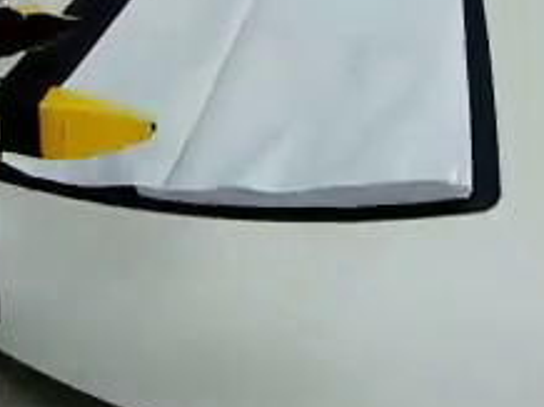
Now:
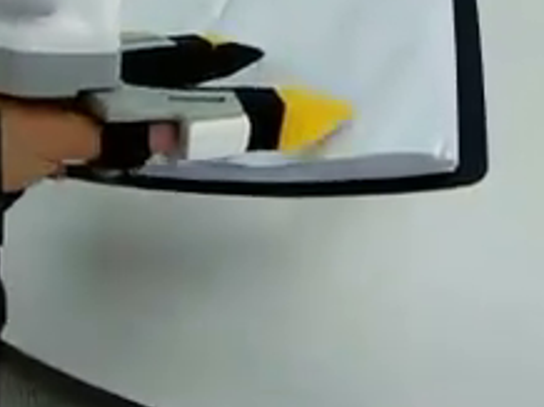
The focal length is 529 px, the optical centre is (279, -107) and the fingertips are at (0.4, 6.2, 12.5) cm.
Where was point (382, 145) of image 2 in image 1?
[396, 173]
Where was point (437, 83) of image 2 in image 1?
[451, 113]
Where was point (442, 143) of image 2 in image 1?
[457, 171]
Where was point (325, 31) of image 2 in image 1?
[338, 62]
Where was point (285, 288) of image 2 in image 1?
[295, 306]
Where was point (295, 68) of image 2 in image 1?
[307, 97]
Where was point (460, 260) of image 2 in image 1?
[473, 281]
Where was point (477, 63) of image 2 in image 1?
[489, 93]
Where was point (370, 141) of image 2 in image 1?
[384, 168]
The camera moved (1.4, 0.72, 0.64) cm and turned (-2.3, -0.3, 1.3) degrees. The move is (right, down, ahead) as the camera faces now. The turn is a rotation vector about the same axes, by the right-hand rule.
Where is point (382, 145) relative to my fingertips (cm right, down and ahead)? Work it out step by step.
In image 1: (396, 173)
Lens distortion: too large to triangulate
Depth: about 24.6 cm
Right of the camera: about 5.3 cm
Down from the camera: about 13.0 cm
From the fingertips = (right, down, depth) - fingertips = (5.3, 13.0, 24.6) - (0.4, 6.2, 12.5) = (4.9, 6.8, 12.1) cm
Would the fingertips close on that exact spot? no
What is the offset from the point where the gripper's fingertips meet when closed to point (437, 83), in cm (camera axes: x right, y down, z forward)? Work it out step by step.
In image 1: (451, 113)
Lens distortion: too large to triangulate
Depth: about 27.3 cm
Right of the camera: about 8.9 cm
Down from the camera: about 10.7 cm
From the fingertips = (right, down, depth) - fingertips = (8.9, 10.7, 27.3) - (0.4, 6.2, 12.5) = (8.5, 4.5, 14.8) cm
Would the fingertips close on that exact spot? no
